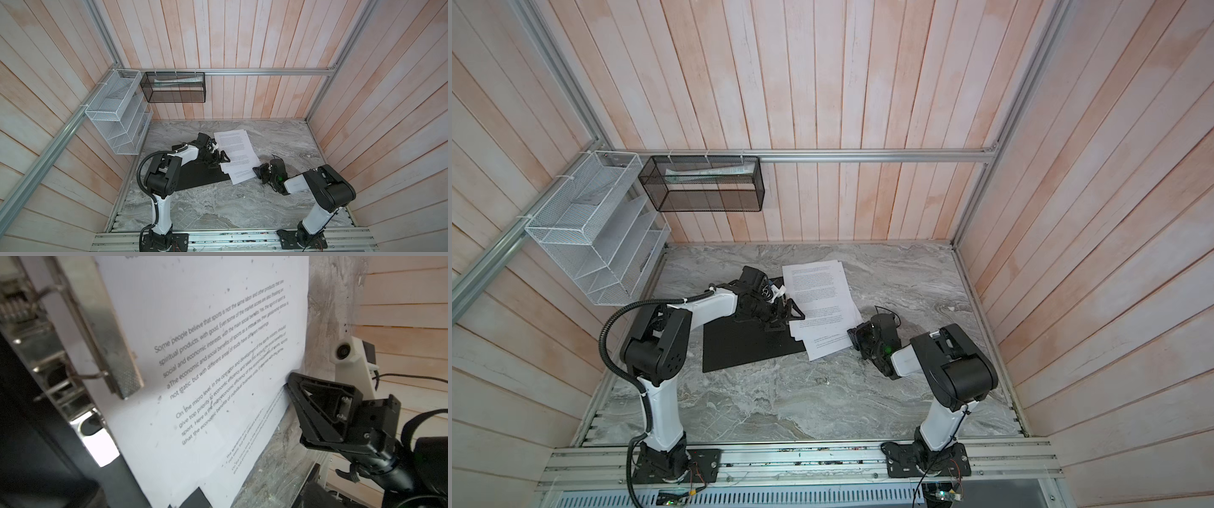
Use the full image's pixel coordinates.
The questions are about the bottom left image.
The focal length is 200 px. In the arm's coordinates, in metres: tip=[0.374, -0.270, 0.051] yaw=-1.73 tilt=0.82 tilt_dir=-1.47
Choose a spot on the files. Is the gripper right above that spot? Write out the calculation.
Files: at (218, 319)
Where the gripper would land: (158, 461)
Error right in the image ≈ 0.049 m
Error up in the image ≈ 0.074 m
Image right, in the arm's axes = (cos(yaw), sin(yaw)) = (cos(-1.73), sin(-1.73)) = (-0.159, -0.987)
Image up, in the arm's axes = (-sin(yaw), cos(yaw)) = (0.987, -0.159)
Move = error right × image right + error up × image up = 0.049 × (-0.159, -0.987) + 0.074 × (0.987, -0.159) = (0.065, -0.060) m
New position = tip + move = (0.374, -0.270) + (0.065, -0.060) = (0.439, -0.330) m
Length of the move = √(0.065² + (-0.060)²) = 0.088 m
Lined up (within 0.02 m)? 0.088 ≥ 0.02, so no
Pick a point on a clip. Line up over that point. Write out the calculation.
Clip: at (51, 343)
Where the gripper would land: (158, 461)
Error right in the image ≈ -0.040 m
Error up in the image ≈ 0.066 m
Image right, in the arm's axes = (cos(yaw), sin(yaw)) = (cos(-1.73), sin(-1.73)) = (-0.159, -0.987)
Image up, in the arm's axes = (-sin(yaw), cos(yaw)) = (0.987, -0.159)
Move = error right × image right + error up × image up = -0.040 × (-0.159, -0.987) + 0.066 × (0.987, -0.159) = (0.072, 0.029) m
New position = tip + move = (0.374, -0.270) + (0.072, 0.029) = (0.446, -0.241) m
Length of the move = √(0.072² + 0.029²) = 0.078 m
Lined up before the move (within 0.02 m)? 0.078 ≥ 0.02, so no
